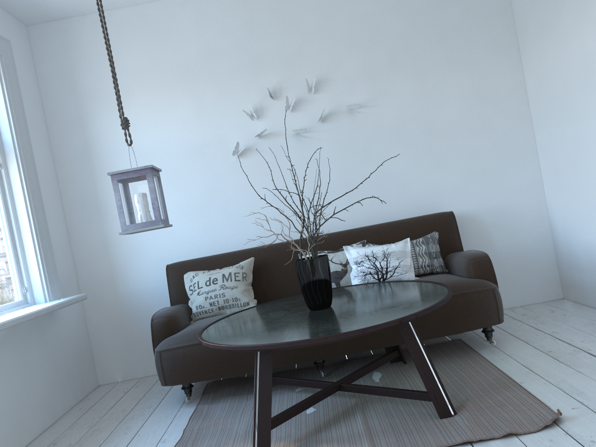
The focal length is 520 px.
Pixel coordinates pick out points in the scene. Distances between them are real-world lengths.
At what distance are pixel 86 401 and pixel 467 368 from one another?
2.57 meters

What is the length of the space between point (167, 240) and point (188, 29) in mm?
1614

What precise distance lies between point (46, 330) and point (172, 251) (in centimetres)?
103

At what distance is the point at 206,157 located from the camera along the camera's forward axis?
3956mm

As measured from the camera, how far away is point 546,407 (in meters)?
2.18

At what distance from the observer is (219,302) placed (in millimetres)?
3468

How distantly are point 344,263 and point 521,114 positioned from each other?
184cm

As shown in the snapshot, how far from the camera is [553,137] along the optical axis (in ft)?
12.1

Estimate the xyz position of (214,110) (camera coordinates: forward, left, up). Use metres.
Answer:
(3.95, 0.64, 0.94)

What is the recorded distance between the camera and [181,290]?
3705 millimetres

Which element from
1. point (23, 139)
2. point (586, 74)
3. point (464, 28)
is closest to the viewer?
point (586, 74)

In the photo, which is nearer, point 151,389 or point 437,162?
point 151,389

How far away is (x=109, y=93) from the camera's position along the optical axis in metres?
3.95

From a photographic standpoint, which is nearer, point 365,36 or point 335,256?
point 335,256

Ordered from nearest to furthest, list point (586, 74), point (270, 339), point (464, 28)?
point (270, 339)
point (586, 74)
point (464, 28)

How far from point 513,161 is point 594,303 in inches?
46.2

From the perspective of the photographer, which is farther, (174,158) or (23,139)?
(174,158)

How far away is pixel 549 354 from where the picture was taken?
282cm

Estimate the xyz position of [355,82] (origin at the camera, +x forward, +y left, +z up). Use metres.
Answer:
(3.93, -0.44, 1.14)

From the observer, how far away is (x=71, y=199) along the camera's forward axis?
3966 millimetres

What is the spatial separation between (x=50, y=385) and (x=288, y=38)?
9.70 feet

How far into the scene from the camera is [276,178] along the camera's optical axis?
3957 millimetres

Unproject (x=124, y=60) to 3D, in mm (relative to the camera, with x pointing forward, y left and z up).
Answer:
(3939, 1326, 1314)
